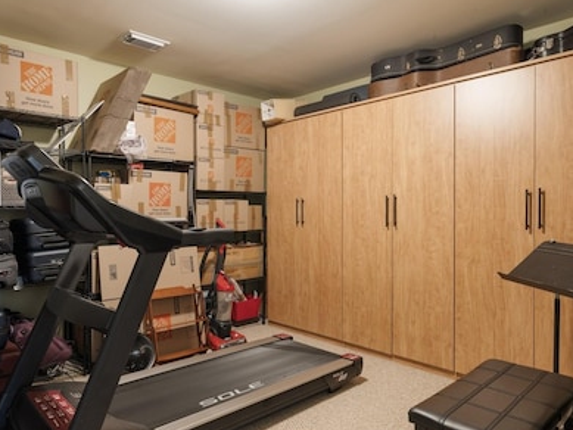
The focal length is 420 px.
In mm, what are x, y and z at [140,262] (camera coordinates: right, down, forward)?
(-539, 178, 1502)

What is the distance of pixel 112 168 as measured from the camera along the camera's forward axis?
11.5 feet

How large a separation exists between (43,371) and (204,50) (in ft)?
8.64

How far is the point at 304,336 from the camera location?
396 cm

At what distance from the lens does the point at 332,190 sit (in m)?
3.77

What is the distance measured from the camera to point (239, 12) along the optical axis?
2.72 meters

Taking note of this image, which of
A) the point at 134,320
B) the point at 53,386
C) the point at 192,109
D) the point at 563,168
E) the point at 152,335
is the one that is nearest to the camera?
the point at 134,320

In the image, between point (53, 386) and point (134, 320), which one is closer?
point (134, 320)

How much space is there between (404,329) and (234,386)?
1.50 meters

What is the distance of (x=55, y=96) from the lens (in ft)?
9.40

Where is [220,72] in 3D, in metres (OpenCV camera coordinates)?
(-0.62, -1.32, 3.89)

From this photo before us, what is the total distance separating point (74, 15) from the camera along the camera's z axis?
8.81ft

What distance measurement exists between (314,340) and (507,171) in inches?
84.1

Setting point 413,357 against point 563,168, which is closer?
point 563,168

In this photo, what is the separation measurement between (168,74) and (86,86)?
0.79m

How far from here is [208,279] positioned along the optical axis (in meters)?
3.85

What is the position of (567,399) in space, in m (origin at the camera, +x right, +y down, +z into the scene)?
(1.02, 0.68, 1.54)

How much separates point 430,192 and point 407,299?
844 mm

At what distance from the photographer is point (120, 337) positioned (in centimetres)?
148

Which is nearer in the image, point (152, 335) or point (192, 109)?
point (152, 335)

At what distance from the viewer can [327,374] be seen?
103 inches

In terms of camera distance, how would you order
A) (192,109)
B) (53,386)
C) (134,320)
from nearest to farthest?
(134,320) → (53,386) → (192,109)

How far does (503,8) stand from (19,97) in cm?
318
